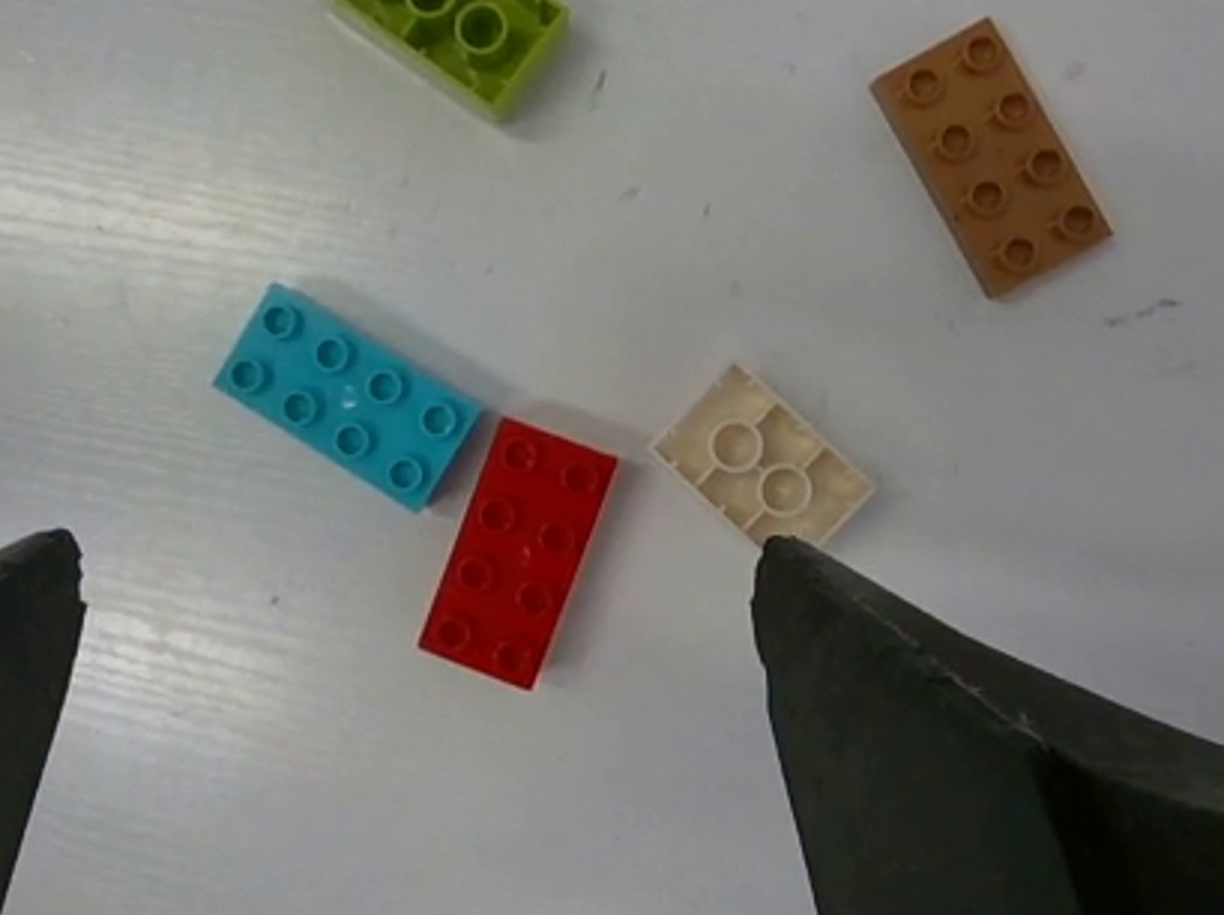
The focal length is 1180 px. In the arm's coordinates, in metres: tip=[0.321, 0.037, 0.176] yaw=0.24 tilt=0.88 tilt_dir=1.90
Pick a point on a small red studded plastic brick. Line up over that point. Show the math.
Small red studded plastic brick: at (540, 494)
Where the gripper would land: (511, 488)
Offset right in the picture ≈ 0.007 m
Offset up in the picture ≈ -0.002 m
Picture right, in the arm's axes = (cos(yaw), sin(yaw)) = (cos(0.24), sin(0.24)) = (0.971, 0.238)
Picture up, in the arm's axes = (-sin(yaw), cos(yaw)) = (-0.238, 0.971)
Move = offset right × picture right + offset up × picture up = 0.007 × (0.971, 0.238) + (-0.002) × (-0.238, 0.971) = (0.007, 0.000) m
Target = tip + move = (0.321, 0.037) + (0.007, 0.000) = (0.328, 0.037) m
Length of the move = √(0.007² + 0.000²) = 0.007 m
Lined up before moving (within 0.02 m)? 0.007 < 0.02, so yes
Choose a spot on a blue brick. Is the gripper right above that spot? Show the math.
Blue brick: at (333, 390)
Where the gripper would land: (511, 488)
Offset right in the picture ≈ -0.045 m
Offset up in the picture ≈ 0.025 m
Picture right, in the arm's axes = (cos(yaw), sin(yaw)) = (cos(0.24), sin(0.24)) = (0.971, 0.238)
Picture up, in the arm's axes = (-sin(yaw), cos(yaw)) = (-0.238, 0.971)
Move = offset right × picture right + offset up × picture up = -0.045 × (0.971, 0.238) + 0.025 × (-0.238, 0.971) = (-0.050, 0.014) m
Target = tip + move = (0.321, 0.037) + (-0.050, 0.014) = (0.271, 0.051) m
Length of the move = √((-0.050)² + 0.014²) = 0.052 m
Lined up (within 0.02 m)? 0.052 ≥ 0.02, so no
